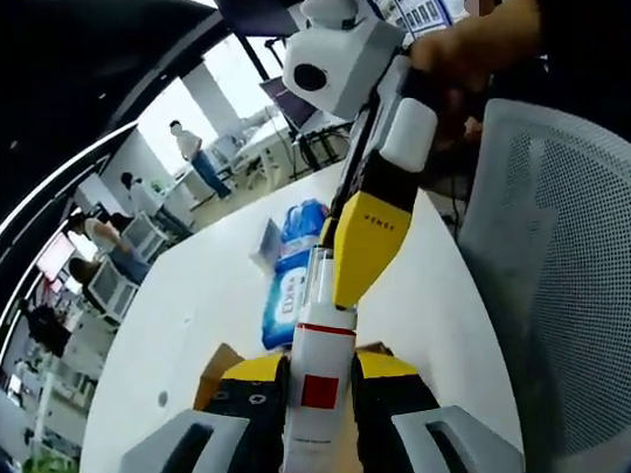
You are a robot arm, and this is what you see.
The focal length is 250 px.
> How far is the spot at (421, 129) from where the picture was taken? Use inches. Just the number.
3.8
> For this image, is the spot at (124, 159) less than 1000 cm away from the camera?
Yes
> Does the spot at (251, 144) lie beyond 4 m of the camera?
No
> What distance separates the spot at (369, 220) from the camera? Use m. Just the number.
0.101
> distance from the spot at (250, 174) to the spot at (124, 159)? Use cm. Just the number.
385.8
